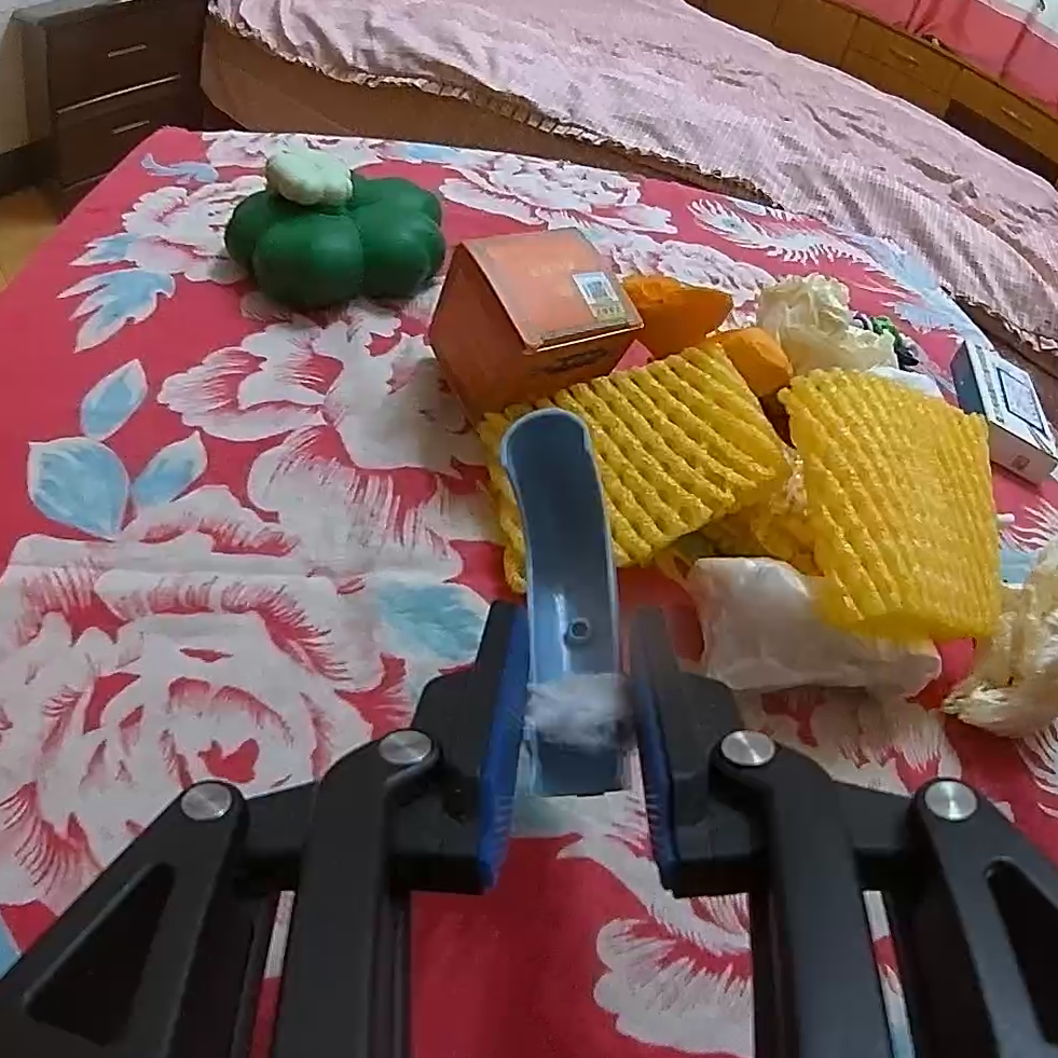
the green flower-shaped toy seen at (327, 237) z distance from camera	22.7 centimetres.
estimated depth of the orange box seen at (531, 315)	17.9 centimetres.
dist the green flower-shaped toy seen at (327, 237) to the curved blue plastic strip seen at (543, 452)	15.5 centimetres.
the orange box seen at (531, 315) grip opening	6.3 centimetres.
nearer of the pink cover seen at (603, 57) and the curved blue plastic strip seen at (543, 452)	The curved blue plastic strip.
